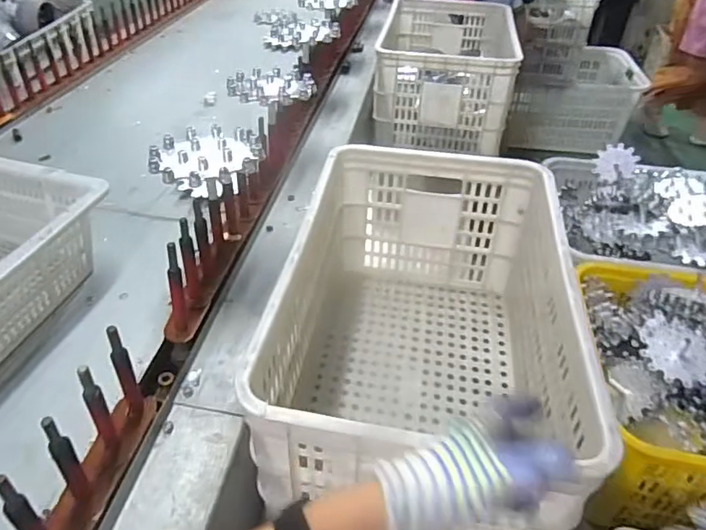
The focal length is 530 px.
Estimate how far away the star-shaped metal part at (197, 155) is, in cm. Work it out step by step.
Edge pixels: (148, 171), (257, 141)
Actual span ≈ 15.5 cm
Span in pixels = √((257 − 148)² + (171 − 141)²) = 113 px
Distance = focal length × actual span / span in pixels = 530 × 15.5 / 113 = 72.7 cm
